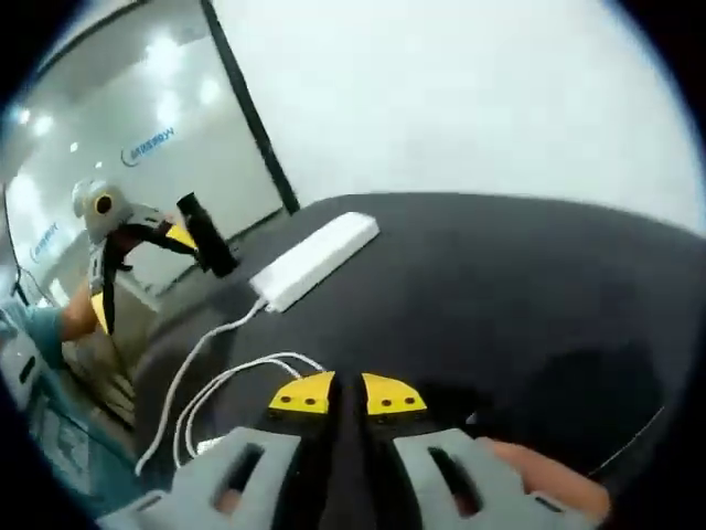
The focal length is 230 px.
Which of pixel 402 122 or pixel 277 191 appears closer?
pixel 402 122

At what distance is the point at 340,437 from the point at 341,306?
0.148 m

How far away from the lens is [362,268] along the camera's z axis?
0.308 meters

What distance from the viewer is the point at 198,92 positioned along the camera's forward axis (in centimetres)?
59.8

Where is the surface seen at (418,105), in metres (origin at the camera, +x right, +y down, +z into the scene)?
(0.130, -0.308, 0.361)

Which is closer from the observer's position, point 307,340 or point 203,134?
point 307,340

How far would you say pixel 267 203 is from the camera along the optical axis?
940mm

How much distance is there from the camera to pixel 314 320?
9.89 inches

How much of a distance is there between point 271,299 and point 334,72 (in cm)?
53.8

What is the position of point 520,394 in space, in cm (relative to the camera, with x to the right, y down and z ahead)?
(10.8, 8.3, 10.3)

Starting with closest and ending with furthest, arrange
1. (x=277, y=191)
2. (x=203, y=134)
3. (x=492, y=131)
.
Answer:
1. (x=492, y=131)
2. (x=203, y=134)
3. (x=277, y=191)

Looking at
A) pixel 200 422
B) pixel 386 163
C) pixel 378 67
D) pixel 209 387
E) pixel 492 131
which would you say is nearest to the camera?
pixel 200 422

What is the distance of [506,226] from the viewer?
0.856 ft

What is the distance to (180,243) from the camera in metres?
0.213

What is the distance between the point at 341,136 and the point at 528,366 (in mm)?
626

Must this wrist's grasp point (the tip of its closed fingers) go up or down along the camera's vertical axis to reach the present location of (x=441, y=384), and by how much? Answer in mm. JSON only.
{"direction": "down", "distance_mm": 28}

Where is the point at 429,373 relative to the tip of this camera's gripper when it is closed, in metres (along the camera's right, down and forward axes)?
(0.046, 0.023, 0.022)

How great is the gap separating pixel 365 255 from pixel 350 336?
0.484 ft

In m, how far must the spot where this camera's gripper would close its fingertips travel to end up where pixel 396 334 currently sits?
0.073

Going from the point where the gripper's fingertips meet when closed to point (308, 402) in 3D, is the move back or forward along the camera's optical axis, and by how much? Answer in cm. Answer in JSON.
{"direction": "back", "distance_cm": 5.2}

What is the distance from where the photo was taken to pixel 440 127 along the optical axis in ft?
1.185

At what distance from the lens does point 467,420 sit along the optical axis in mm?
108

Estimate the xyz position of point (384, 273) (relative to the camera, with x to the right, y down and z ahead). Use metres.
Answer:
(0.040, 0.010, 0.280)

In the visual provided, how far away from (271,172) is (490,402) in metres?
1.022

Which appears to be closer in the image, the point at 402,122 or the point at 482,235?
the point at 482,235

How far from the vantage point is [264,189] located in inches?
36.08

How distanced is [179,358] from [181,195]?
0.702 meters
